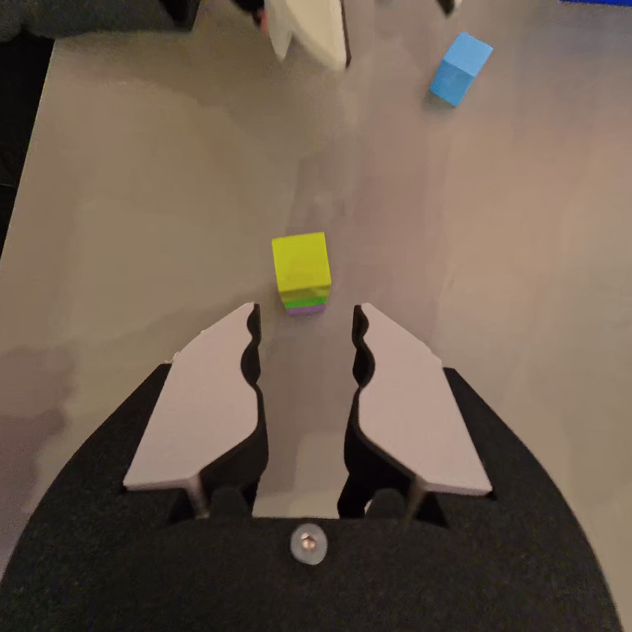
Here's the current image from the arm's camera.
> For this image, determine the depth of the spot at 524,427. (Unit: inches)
8.1 in.
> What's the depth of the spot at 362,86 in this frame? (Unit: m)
0.244 m.
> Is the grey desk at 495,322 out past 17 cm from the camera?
Yes.
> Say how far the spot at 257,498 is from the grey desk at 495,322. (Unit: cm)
20.1 cm.
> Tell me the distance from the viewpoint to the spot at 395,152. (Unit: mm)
236 mm.
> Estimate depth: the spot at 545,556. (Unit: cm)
5.1 cm.
